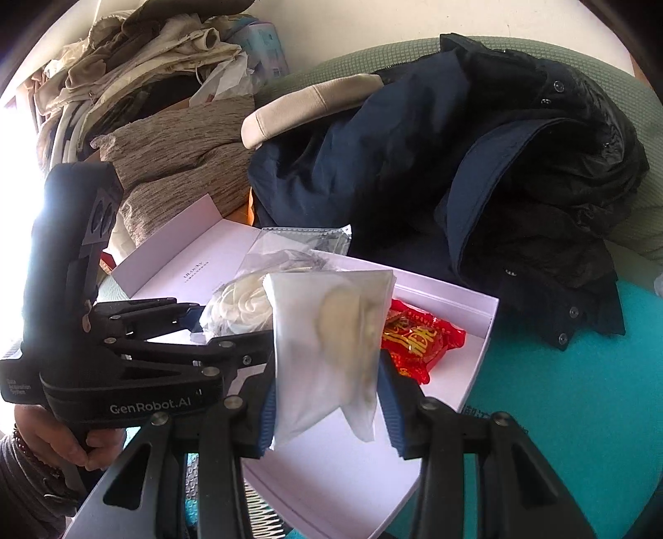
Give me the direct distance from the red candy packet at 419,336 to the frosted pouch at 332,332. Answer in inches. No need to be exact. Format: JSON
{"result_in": 5}

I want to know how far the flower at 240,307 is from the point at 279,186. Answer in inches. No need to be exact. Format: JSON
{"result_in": 7}

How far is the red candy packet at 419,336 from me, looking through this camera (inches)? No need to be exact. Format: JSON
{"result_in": 8}

